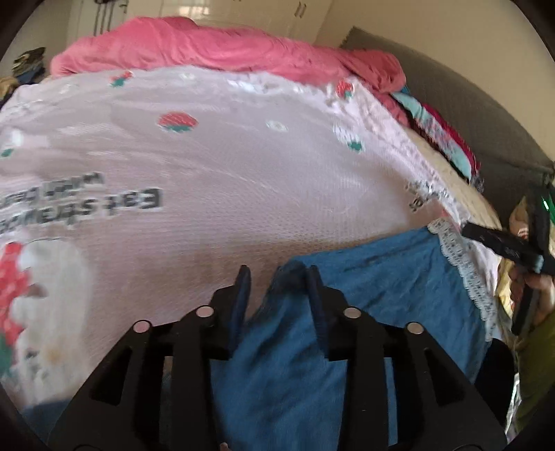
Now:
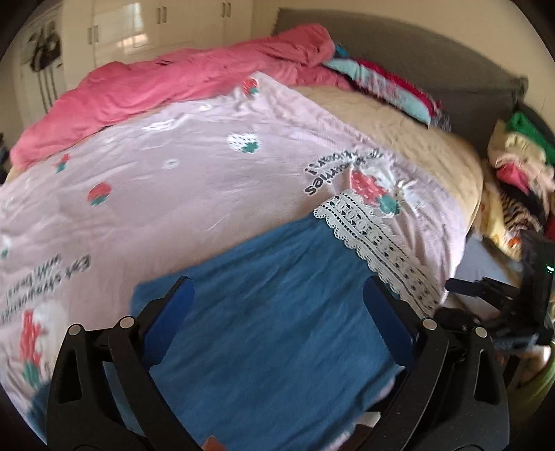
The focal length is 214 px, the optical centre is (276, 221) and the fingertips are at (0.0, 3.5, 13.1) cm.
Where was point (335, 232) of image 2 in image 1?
[442, 249]
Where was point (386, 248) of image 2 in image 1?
[471, 272]
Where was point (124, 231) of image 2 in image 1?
[224, 175]
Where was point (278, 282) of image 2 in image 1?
[423, 284]
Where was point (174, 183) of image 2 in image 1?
[285, 147]
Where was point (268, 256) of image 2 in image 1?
[409, 256]
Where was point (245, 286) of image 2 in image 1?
[398, 283]
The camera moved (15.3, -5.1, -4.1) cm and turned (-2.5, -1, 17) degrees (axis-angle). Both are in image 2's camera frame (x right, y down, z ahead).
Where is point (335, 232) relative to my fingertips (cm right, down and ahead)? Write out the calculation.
Same point in image 1: (442, 249)
Lens distortion: too large to triangulate
Depth ≈ 25.4 cm
Right of the camera ≈ 7.2 cm
Down from the camera ≈ 1.4 cm
From the fingertips = (right, down, depth) − fingertips = (7.2, 1.4, 25.4) − (0.0, 3.5, 13.1) = (7.2, -2.1, 12.3) cm
Between the fingers? no
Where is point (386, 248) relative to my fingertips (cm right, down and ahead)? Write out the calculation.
Same point in image 1: (471, 272)
Lens distortion: too large to triangulate
Depth ≈ 23.6 cm
Right of the camera ≈ 13.4 cm
Down from the camera ≈ 3.4 cm
From the fingertips = (right, down, depth) − fingertips = (13.4, 3.4, 23.6) − (0.0, 3.5, 13.1) = (13.4, -0.1, 10.5) cm
Between the fingers? no
